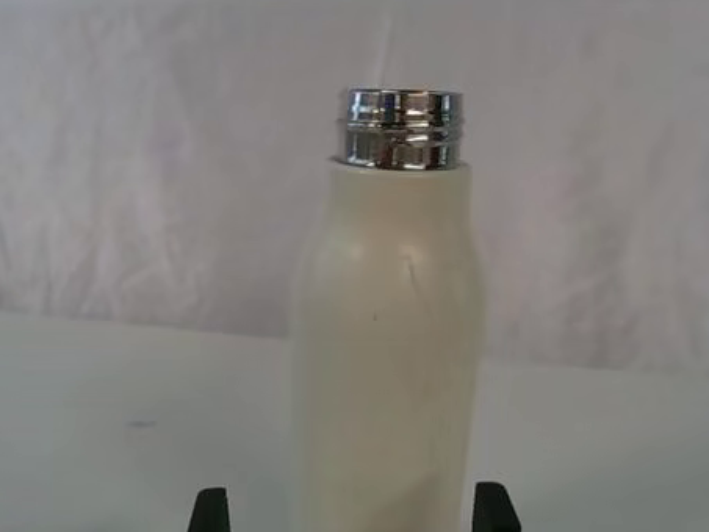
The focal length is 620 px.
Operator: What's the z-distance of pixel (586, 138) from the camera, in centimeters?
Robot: 53.7
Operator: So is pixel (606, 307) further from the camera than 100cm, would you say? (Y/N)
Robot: N
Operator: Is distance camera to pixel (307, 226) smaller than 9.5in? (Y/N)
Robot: N
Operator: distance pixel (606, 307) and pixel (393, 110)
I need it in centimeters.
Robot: 45.4
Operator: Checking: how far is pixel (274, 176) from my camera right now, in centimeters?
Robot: 58.3
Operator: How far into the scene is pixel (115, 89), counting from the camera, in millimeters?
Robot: 582
